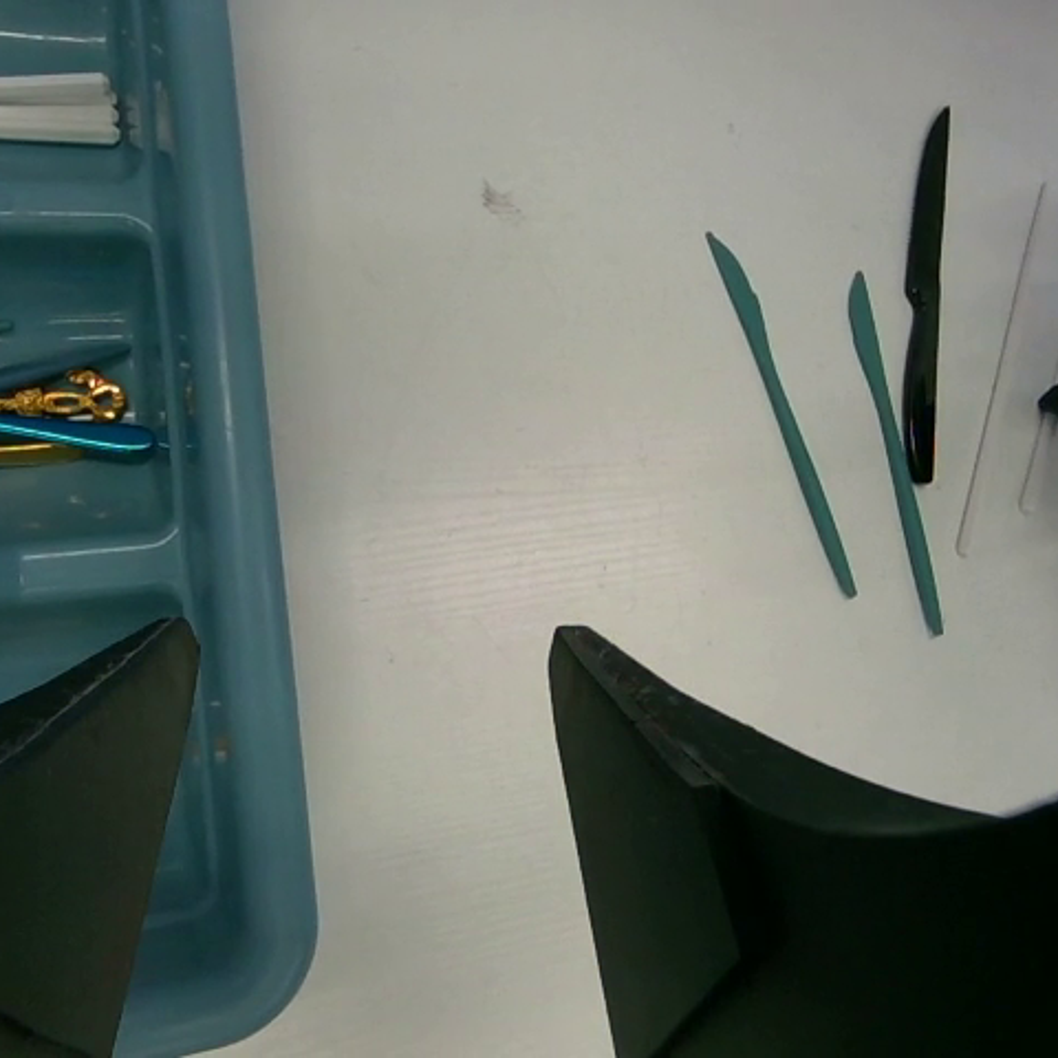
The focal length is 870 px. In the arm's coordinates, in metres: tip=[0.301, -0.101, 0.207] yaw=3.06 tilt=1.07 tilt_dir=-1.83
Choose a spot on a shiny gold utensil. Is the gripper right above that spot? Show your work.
Shiny gold utensil: at (31, 452)
Going straight down, the gripper lands at: (276, 656)
Error right in the image ≈ -0.077 m
Error up in the image ≈ 0.073 m
Image right, in the arm's axes = (cos(yaw), sin(yaw)) = (cos(3.06), sin(3.06)) = (-0.997, 0.082)
Image up, in the arm's axes = (-sin(yaw), cos(yaw)) = (-0.082, -0.997)
Move = error right × image right + error up × image up = -0.077 × (-0.997, 0.082) + 0.073 × (-0.082, -0.997) = (0.071, -0.079) m
Target = tip + move = (0.301, -0.101) + (0.071, -0.079) = (0.372, -0.180) m
Distance to move = √(0.071² + (-0.079)²) = 0.106 m
Lined up (within 0.02 m)? 0.106 ≥ 0.02, so no
